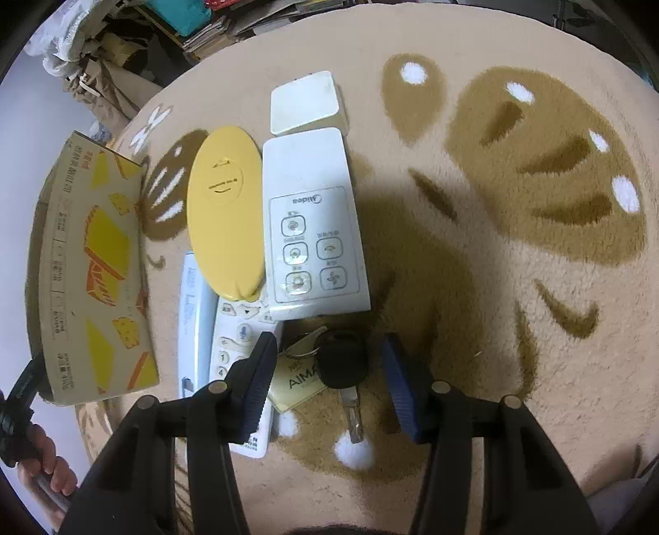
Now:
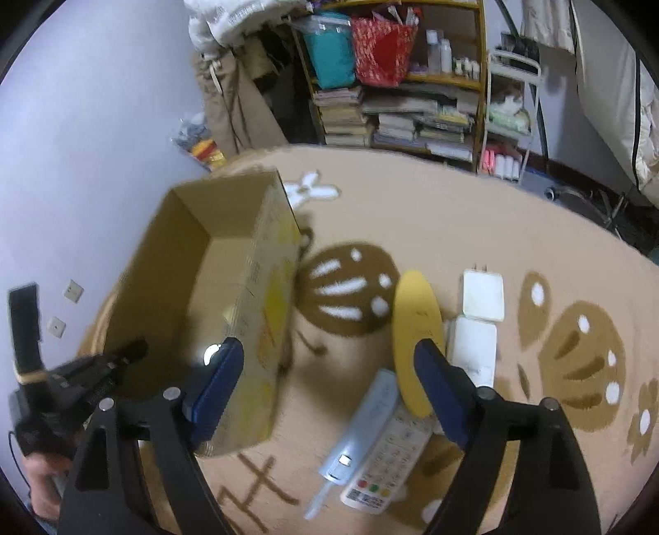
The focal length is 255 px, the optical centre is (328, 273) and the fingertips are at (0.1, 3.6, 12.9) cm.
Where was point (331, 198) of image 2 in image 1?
[164, 118]
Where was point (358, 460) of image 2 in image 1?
[196, 382]
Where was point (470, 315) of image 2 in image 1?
[282, 131]
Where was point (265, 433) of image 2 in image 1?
[149, 375]
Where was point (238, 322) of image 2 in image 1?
[48, 270]
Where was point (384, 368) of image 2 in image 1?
[188, 251]
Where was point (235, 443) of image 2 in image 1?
[92, 387]
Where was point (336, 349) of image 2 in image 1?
[170, 254]
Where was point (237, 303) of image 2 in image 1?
[42, 253]
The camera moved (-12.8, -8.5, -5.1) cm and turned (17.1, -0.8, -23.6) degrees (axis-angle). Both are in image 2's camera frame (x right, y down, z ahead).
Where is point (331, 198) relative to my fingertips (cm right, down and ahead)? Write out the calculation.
In image 1: (164, 118)
Lens distortion: too large to triangulate
Estimated depth ≈ 34.4 cm
Right of the camera ≈ 0.5 cm
Down from the camera ≈ -10.3 cm
From the fingertips = (right, down, depth) − fingertips = (0.5, -10.3, 34.4) − (0.1, 3.6, 12.9) = (0.4, -13.9, 21.5) cm
Between the fingers? no
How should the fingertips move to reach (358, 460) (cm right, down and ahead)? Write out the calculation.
In image 1: (196, 382)
Lens distortion: too large to triangulate
Estimated depth ≈ 16.3 cm
Right of the camera ≈ 2.5 cm
Down from the camera ≈ 15.1 cm
From the fingertips = (right, down, depth) − fingertips = (2.5, 15.1, 16.3) − (0.1, 3.6, 12.9) = (2.4, 11.5, 3.4) cm
Between the fingers? no
